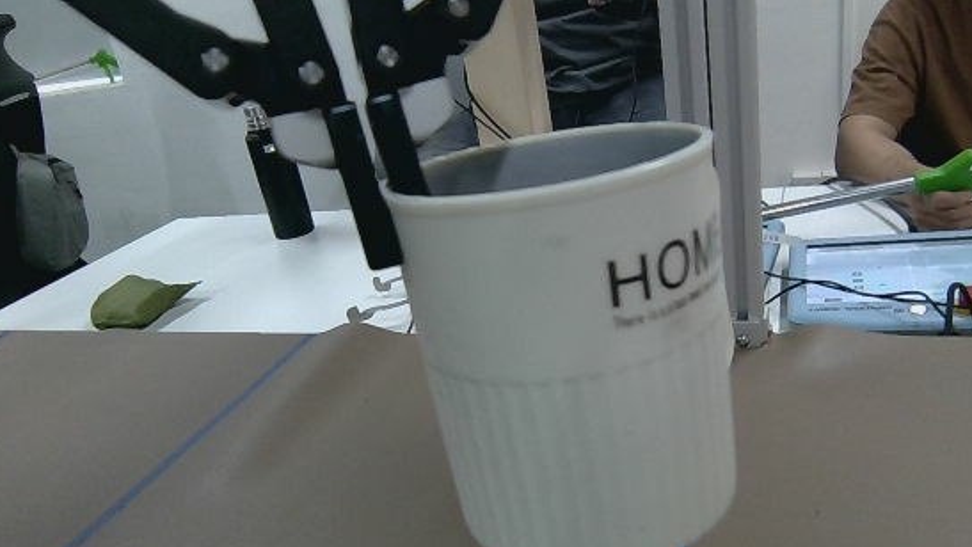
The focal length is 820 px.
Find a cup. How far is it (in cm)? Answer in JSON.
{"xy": [585, 372], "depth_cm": 25.4}
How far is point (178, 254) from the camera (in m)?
1.44
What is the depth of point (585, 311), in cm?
24.7
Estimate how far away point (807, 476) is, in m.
0.50
